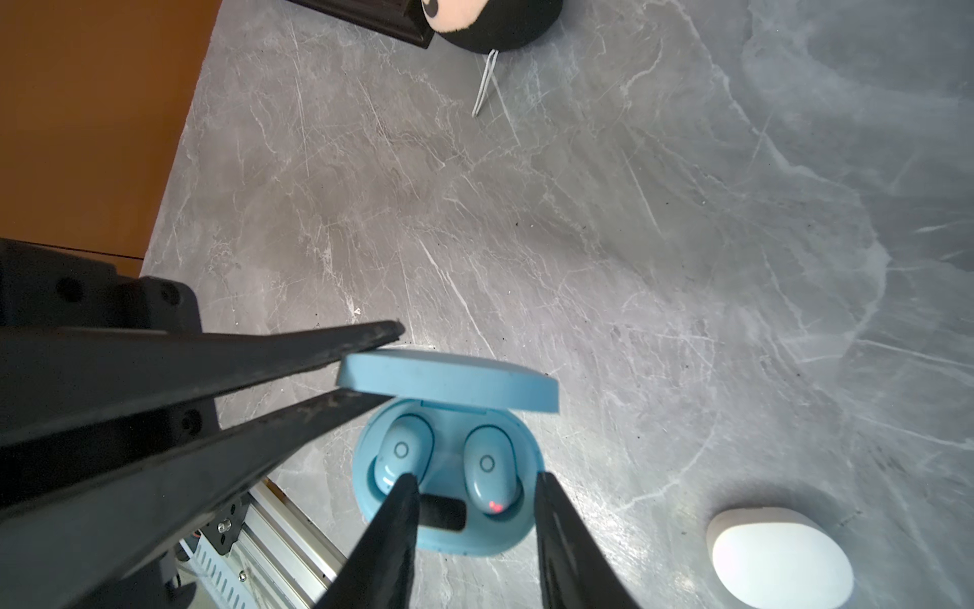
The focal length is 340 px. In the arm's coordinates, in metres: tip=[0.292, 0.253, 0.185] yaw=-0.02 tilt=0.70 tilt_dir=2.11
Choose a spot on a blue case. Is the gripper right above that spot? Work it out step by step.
Blue case: pixel (475, 543)
Going straight down, the gripper lands at: (474, 486)
Gap right in the image: about -0.002 m
Gap up in the image: about -0.016 m
Image right, in the arm's axes = (cos(yaw), sin(yaw)) = (cos(-0.02), sin(-0.02)) = (1.000, -0.020)
Image up, in the arm's axes = (-sin(yaw), cos(yaw)) = (0.020, 1.000)
Move = gap right * image right + gap up * image up = -0.002 * (1.000, -0.020) + (-0.016) * (0.020, 1.000) = (-0.002, -0.016) m
Goal = tip + move = (0.292, 0.253) + (-0.002, -0.016) = (0.290, 0.237) m
Length of the move = sqrt((-0.002)^2 + (-0.016)^2) = 0.016 m
Lined up (within 0.02 m)? 0.016 < 0.02, so yes
